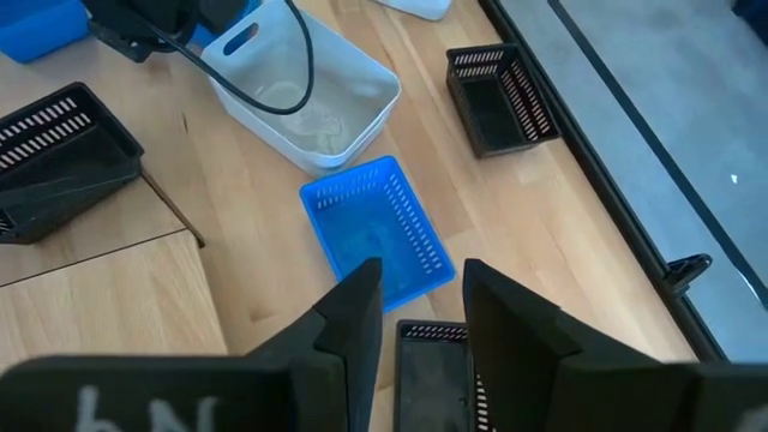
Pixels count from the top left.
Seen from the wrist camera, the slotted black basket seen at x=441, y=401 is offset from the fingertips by 5 centimetres to the right.
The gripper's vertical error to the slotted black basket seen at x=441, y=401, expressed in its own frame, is 27 centimetres down.
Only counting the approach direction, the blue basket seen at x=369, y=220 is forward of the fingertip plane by 33 centimetres.
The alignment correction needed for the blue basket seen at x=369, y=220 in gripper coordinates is 3 centimetres to the left and 11 centimetres down.
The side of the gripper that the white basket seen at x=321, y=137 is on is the left.
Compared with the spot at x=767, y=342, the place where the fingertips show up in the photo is higher.
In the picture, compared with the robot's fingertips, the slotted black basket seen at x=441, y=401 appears lower.
